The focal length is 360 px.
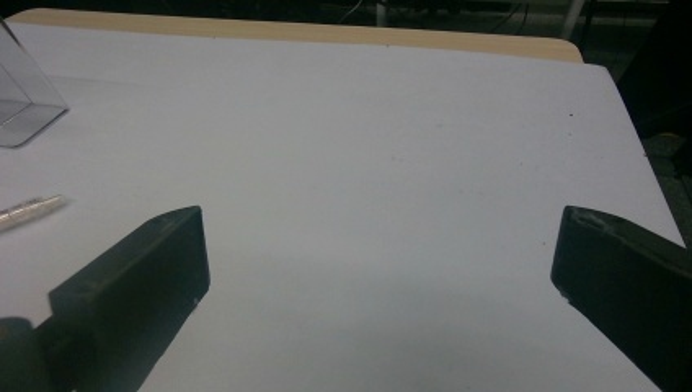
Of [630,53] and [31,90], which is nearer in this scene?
[31,90]

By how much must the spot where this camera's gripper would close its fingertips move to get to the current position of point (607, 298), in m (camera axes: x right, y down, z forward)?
(0.046, 0.015, -0.039)

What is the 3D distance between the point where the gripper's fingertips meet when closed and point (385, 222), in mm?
101

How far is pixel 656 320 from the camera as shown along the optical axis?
6.5 cm

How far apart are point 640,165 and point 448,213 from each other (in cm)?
13.6

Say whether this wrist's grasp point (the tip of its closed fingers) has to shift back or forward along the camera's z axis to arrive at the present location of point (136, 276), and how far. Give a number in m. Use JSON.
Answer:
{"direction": "back", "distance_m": 0.051}

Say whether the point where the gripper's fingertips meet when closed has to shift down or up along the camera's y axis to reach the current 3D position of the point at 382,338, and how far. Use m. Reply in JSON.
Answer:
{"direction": "down", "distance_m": 0.061}

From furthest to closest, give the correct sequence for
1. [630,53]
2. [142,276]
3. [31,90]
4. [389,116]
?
[630,53]
[31,90]
[389,116]
[142,276]

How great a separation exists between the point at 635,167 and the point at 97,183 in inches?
14.46

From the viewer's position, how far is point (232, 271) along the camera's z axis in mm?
196

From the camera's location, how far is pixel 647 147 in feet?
3.75

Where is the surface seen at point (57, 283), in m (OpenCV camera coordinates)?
(-0.162, 0.050, 0.199)

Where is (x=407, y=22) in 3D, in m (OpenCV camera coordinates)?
(0.300, -0.843, 1.719)

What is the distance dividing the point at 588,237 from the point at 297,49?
0.35 meters

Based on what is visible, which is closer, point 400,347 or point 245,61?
point 400,347

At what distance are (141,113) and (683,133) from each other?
1.41 metres

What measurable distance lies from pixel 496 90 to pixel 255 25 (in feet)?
1.08

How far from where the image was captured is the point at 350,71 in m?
0.33

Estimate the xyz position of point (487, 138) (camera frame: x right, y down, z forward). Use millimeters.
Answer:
(103, -42, 257)

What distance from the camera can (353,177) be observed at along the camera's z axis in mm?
239

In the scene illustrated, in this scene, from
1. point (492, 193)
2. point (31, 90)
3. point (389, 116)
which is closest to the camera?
point (492, 193)

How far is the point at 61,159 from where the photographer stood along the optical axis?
273 mm

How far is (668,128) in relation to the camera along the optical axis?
39.92 inches

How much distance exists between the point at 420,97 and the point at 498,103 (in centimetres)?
6.2

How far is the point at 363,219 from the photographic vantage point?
214mm

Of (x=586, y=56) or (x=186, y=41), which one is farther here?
(x=586, y=56)

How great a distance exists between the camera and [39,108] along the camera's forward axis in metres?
0.33
